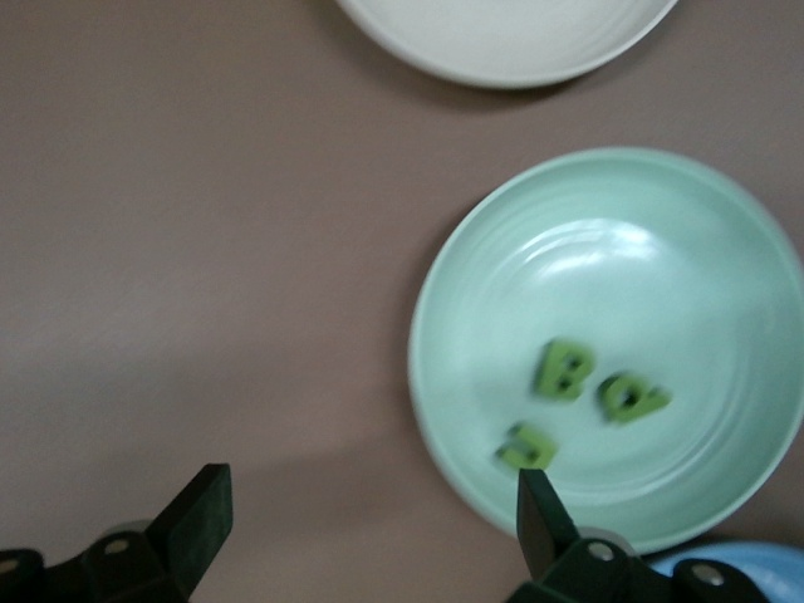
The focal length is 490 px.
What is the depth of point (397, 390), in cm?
26.1
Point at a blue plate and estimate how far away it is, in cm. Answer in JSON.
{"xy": [774, 565], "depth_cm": 25.3}
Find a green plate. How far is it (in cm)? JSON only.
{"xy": [632, 254], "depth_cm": 25.4}
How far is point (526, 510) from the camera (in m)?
0.137
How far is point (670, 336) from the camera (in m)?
0.257
